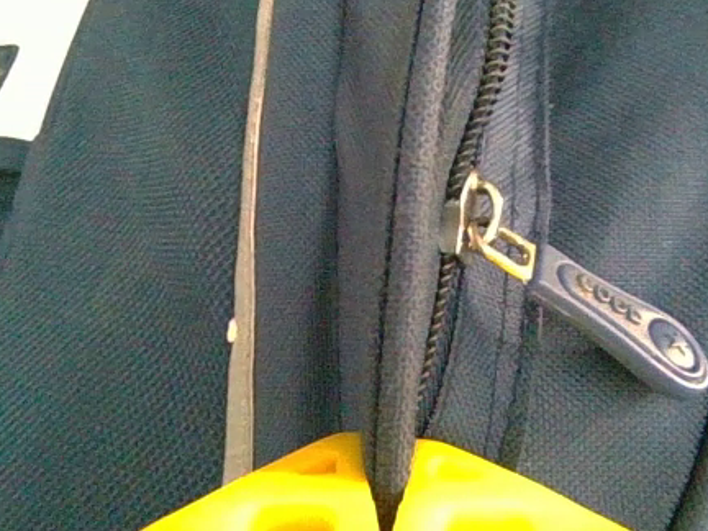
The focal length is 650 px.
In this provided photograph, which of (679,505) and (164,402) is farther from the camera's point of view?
(164,402)

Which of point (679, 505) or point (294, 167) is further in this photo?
point (294, 167)

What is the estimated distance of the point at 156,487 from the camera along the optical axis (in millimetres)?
123

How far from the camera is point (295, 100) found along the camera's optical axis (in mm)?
126

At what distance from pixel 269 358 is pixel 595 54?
0.084 m

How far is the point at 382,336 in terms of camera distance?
0.271 ft

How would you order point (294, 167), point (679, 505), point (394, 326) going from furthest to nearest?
point (294, 167) > point (679, 505) > point (394, 326)

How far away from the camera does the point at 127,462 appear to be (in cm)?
12.7

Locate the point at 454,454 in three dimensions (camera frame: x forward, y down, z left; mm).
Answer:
(85, 25, -13)

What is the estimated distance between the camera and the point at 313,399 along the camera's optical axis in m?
0.111

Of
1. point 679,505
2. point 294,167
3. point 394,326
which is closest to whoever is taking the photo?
point 394,326

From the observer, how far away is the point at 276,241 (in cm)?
12.2

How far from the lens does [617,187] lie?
109 mm

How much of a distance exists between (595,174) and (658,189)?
1.1 centimetres

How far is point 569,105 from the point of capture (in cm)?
11.7

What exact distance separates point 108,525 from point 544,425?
83 mm

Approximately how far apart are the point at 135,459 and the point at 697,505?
0.099 meters

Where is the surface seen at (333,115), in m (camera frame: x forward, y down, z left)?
(0.122, -0.029, 0.004)

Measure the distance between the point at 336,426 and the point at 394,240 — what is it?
0.131 feet

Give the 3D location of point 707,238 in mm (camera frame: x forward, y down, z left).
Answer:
(107, -5, -60)

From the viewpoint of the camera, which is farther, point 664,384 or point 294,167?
point 294,167

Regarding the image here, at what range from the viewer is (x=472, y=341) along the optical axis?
0.103 m

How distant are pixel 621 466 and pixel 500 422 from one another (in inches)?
0.82
